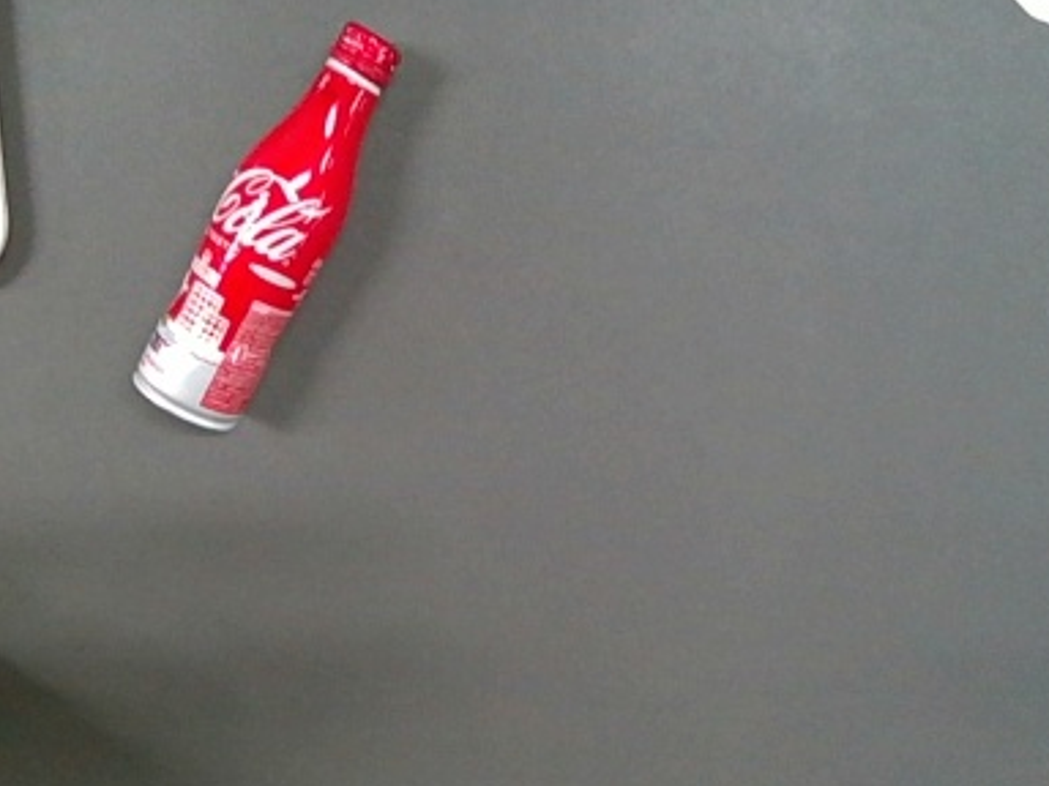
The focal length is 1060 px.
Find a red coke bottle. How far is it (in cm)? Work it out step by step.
Location: (260, 230)
Edges: (174, 415), (376, 37)
Size in pixels = √((376 - 174)² + (415 - 37)²) = 429 px
Real size ≈ 18.5 cm
Distance from the camera = focal length × real size / size in pixels = 1060 × 18.5 / 429 = 45.7 cm
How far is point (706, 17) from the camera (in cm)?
46.3
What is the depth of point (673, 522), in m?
0.519
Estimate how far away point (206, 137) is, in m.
0.489
